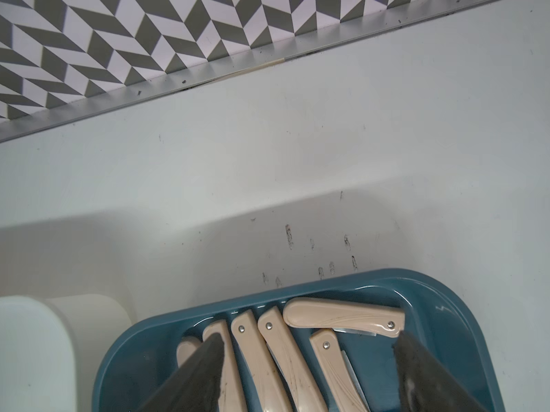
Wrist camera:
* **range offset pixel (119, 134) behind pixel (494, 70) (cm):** 6.0
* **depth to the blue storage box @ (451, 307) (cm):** 13.3
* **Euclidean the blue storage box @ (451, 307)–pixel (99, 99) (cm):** 39.2
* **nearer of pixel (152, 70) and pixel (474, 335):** pixel (474, 335)
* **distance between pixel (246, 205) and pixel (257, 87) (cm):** 11.8
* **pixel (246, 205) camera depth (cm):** 22.7
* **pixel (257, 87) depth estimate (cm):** 24.7
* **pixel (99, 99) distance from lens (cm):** 28.8
